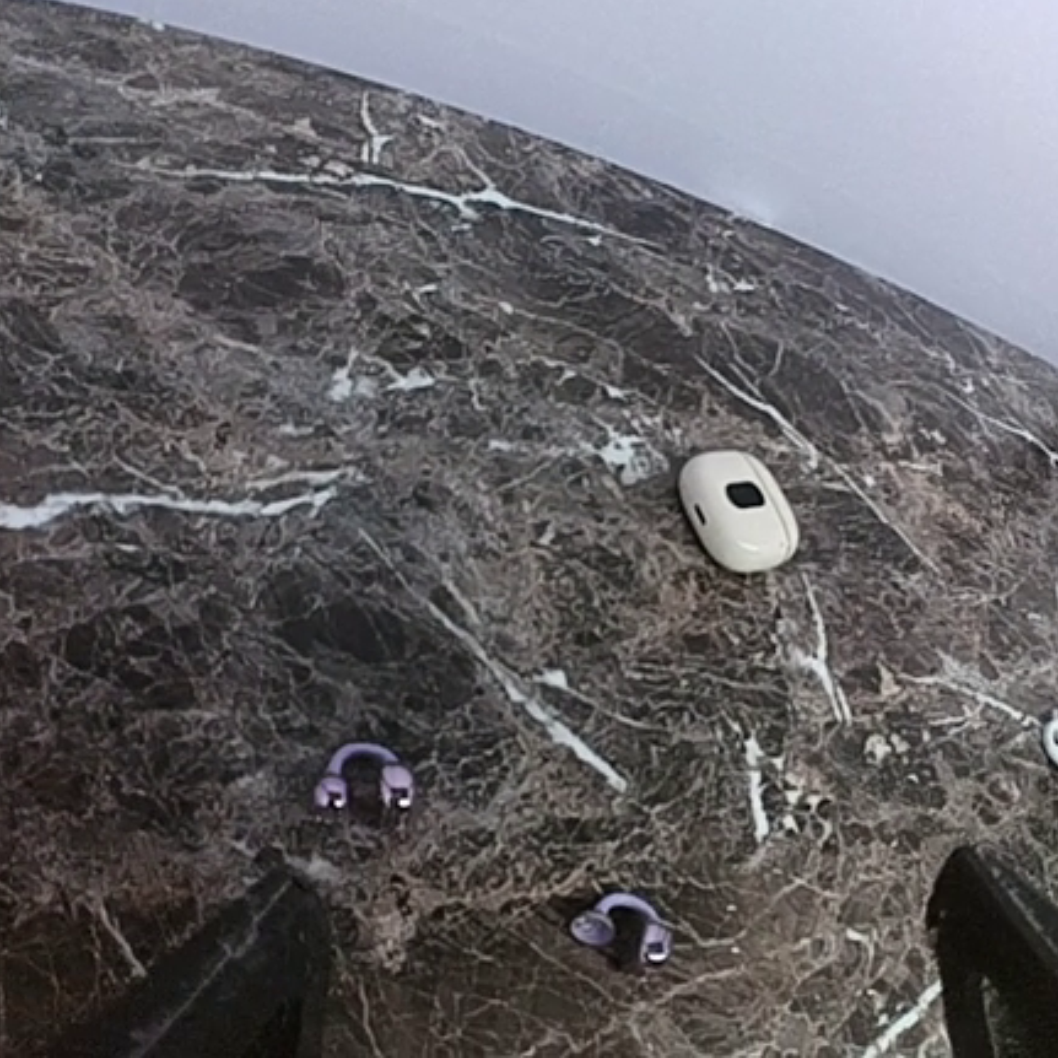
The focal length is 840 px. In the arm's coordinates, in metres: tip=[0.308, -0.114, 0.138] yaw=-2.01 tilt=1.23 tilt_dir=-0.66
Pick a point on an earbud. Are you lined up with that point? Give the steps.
Earbud: pixel (398, 789)
Spot straight below the gripper: (363, 1002)
Offset right in the picture: about -0.002 m
Offset up in the picture: about 0.054 m
Picture right, in the arm's axes = (cos(yaw), sin(yaw)) = (cos(-2.01), sin(-2.01)) = (-0.425, -0.905)
Picture up, in the arm's axes = (-sin(yaw), cos(yaw)) = (0.905, -0.425)
Move = offset right * picture right + offset up * picture up = -0.002 * (-0.425, -0.905) + 0.054 * (0.905, -0.425) = (0.050, -0.021) m
Goal = tip + move = (0.308, -0.114) + (0.050, -0.021) = (0.358, -0.135) m
Distance to move = sqrt(0.050^2 + (-0.021)^2) = 0.054 m
Lined up (within 0.02 m)? 0.054 >= 0.02, so no
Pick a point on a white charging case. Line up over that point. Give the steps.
White charging case: pixel (737, 506)
Spot straight below the gripper: (363, 1002)
Offset right in the picture: about 0.112 m
Offset up in the picture: about 0.190 m
Picture right, in the arm's axes = (cos(yaw), sin(yaw)) = (cos(-2.01), sin(-2.01)) = (-0.425, -0.905)
Picture up, in the arm's axes = (-sin(yaw), cos(yaw)) = (0.905, -0.425)
Move = offset right * picture right + offset up * picture up = 0.112 * (-0.425, -0.905) + 0.190 * (0.905, -0.425) = (0.124, -0.182) m
Goal = tip + move = (0.308, -0.114) + (0.124, -0.182) = (0.432, -0.296) m
Distance to move = sqrt(0.124^2 + (-0.182)^2) = 0.220 m
Lined up before the move (within 0.02 m)? 0.220 >= 0.02, so no
